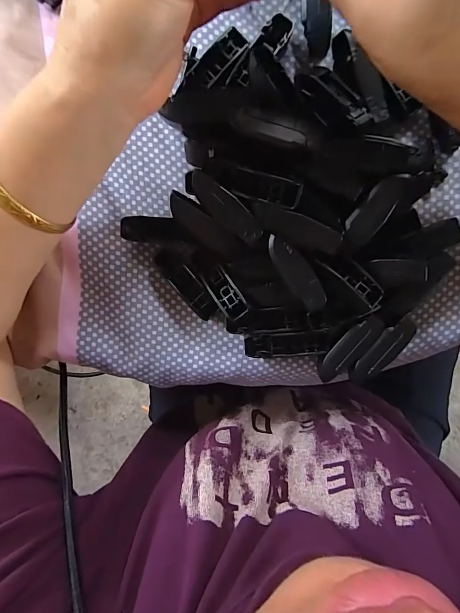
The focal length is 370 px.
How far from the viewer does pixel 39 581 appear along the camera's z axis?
174mm

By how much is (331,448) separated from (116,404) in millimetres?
952

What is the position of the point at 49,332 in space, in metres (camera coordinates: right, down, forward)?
(-0.128, 0.018, 0.260)

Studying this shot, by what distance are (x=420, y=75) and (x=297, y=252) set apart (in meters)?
0.10

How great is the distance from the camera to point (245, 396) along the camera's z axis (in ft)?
1.24

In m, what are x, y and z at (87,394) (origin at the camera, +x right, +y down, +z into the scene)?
(-0.432, 0.266, 1.117)

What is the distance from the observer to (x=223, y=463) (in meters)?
0.26

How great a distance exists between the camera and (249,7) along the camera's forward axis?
237mm

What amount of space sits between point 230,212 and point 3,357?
7.33 inches

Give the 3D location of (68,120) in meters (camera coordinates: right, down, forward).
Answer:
(-0.069, -0.080, 0.158)

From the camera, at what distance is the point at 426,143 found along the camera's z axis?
241 millimetres

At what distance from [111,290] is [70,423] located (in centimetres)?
105.3

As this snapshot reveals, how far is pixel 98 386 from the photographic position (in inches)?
43.86

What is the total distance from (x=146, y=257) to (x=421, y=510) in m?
0.24

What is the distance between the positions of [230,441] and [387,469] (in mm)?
111

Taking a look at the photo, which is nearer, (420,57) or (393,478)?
(420,57)

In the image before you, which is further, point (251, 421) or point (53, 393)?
point (53, 393)

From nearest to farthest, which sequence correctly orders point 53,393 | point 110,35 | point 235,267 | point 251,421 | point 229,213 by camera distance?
point 110,35 < point 229,213 < point 235,267 < point 251,421 < point 53,393

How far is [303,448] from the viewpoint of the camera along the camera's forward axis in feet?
0.95

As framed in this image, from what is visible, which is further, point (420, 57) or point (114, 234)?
point (114, 234)

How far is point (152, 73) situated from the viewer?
16.3 centimetres

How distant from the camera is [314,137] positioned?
0.21 m

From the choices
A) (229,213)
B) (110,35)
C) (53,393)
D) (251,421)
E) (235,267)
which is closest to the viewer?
(110,35)
